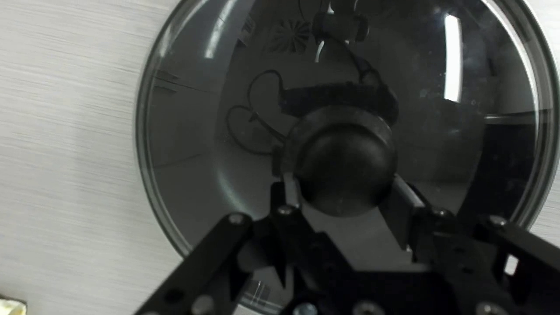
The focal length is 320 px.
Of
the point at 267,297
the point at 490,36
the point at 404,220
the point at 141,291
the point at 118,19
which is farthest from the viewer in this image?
the point at 141,291

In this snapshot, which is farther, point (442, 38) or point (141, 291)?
point (141, 291)

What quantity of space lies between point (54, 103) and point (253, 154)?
0.23m

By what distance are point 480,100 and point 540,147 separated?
4.6cm

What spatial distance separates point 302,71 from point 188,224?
13.0 cm

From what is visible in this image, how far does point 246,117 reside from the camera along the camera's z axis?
213 mm

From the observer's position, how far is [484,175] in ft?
0.67

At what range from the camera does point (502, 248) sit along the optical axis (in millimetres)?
111

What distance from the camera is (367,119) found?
0.16m

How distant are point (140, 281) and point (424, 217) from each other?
1.085 feet

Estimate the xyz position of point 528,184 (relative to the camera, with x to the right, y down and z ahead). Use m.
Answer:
(0.154, 0.016, 0.201)

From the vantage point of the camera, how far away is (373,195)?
0.16 m

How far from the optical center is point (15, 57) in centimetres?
30.7

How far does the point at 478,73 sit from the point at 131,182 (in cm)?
31.2

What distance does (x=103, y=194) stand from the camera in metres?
0.33

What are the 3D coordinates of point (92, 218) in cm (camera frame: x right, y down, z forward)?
(-20.0, 6.4, 33.9)

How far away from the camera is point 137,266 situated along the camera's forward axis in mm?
349

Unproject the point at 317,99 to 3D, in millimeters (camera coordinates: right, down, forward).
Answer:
(23, -38, 205)

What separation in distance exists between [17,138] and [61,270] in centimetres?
15.0

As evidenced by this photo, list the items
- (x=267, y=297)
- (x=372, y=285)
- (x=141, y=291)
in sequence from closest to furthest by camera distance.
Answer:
(x=372, y=285) → (x=267, y=297) → (x=141, y=291)

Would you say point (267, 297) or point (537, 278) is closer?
point (537, 278)

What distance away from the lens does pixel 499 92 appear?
19.5 cm

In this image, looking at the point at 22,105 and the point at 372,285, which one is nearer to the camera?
the point at 372,285
